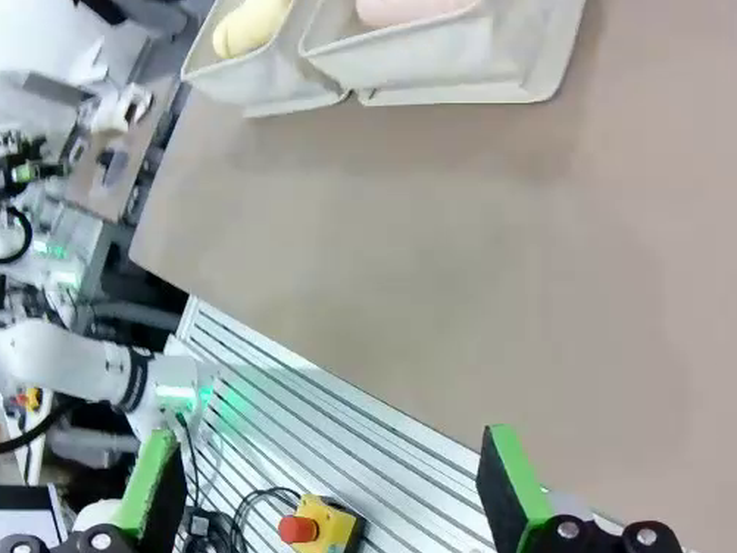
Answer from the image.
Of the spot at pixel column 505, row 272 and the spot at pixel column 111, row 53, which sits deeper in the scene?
spot at pixel column 111, row 53
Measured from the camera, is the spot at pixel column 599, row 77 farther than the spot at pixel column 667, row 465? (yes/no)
Yes.
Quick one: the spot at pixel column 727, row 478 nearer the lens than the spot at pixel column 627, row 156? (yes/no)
Yes.
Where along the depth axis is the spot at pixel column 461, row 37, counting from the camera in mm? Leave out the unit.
424
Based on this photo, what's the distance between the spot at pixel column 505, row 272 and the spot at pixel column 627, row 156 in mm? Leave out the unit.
148
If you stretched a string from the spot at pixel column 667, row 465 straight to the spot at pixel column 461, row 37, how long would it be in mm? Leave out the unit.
375
